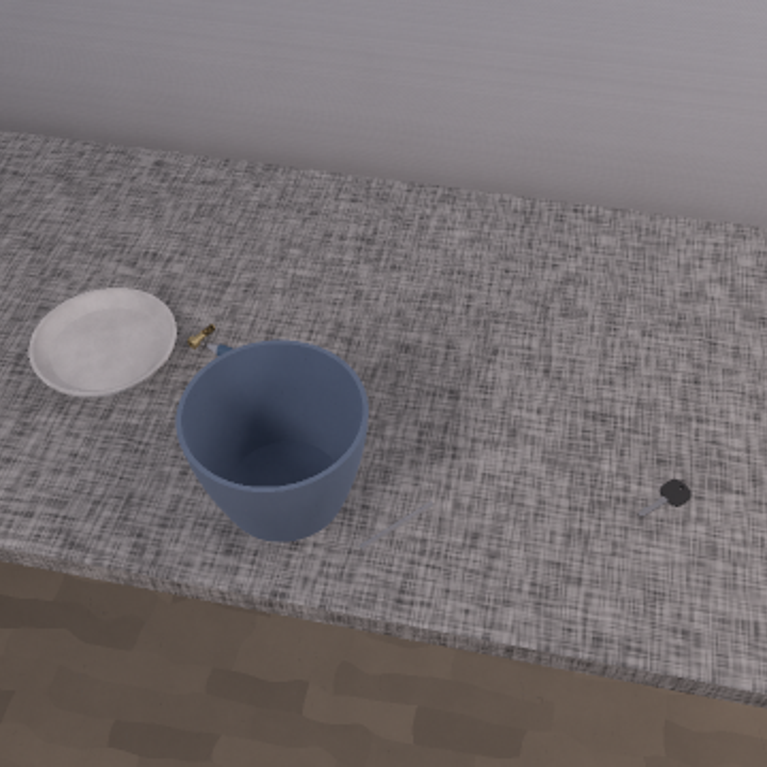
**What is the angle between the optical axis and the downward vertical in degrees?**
around 40°

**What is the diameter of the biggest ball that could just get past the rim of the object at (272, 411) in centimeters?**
around 14.3 cm

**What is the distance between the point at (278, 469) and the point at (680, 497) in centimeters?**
around 35.4 cm

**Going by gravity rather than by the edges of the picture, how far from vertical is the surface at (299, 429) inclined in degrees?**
around 16°

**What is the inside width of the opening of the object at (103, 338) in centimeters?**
around 13.5 cm

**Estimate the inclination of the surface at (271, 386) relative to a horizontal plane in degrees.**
around 79°

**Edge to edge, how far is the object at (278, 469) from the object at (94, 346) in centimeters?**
around 11.9 cm

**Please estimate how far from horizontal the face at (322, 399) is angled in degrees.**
around 78°

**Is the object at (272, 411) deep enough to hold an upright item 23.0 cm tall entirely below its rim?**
no

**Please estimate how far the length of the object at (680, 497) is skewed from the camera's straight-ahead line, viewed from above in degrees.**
around 59°

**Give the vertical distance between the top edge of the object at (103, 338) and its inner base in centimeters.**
around 1.3 cm

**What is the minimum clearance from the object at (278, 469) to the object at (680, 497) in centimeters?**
around 24.4 cm

